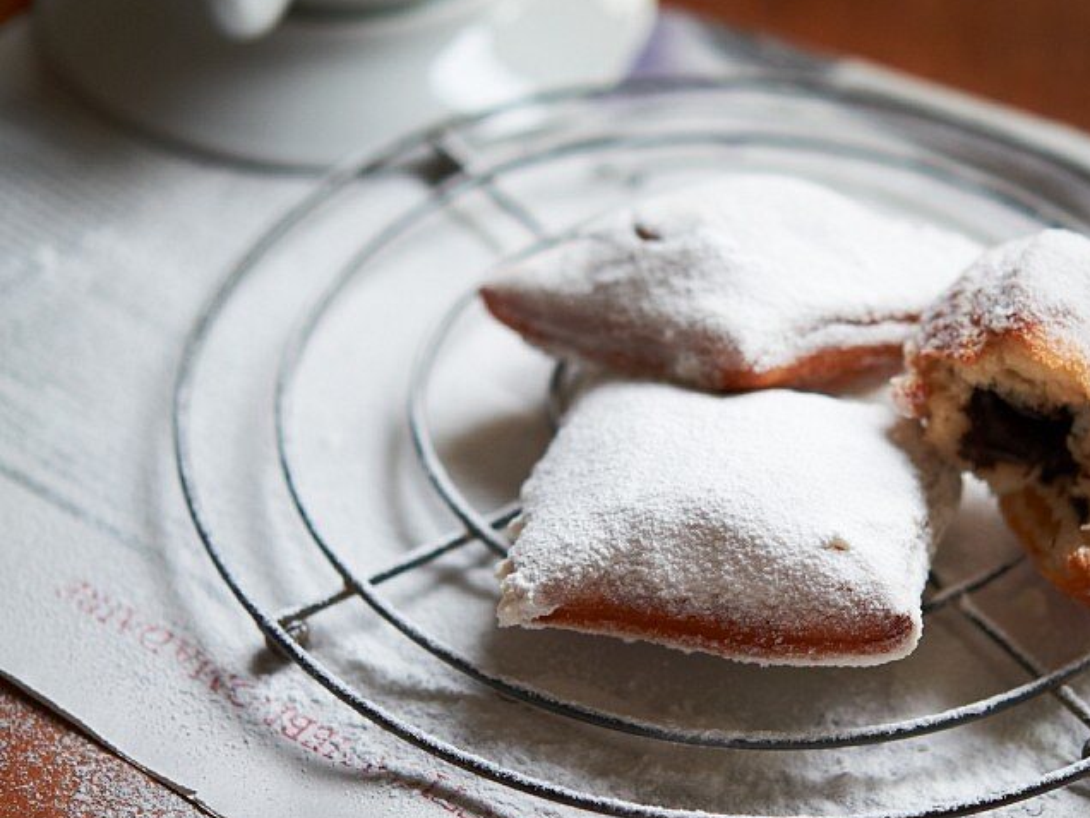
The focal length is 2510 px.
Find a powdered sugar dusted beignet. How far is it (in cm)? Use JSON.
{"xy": [732, 287], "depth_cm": 40.6}
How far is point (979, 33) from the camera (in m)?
0.519
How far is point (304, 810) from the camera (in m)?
0.379
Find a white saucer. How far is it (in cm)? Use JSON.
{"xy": [336, 64], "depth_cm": 48.6}
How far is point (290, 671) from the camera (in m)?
0.396
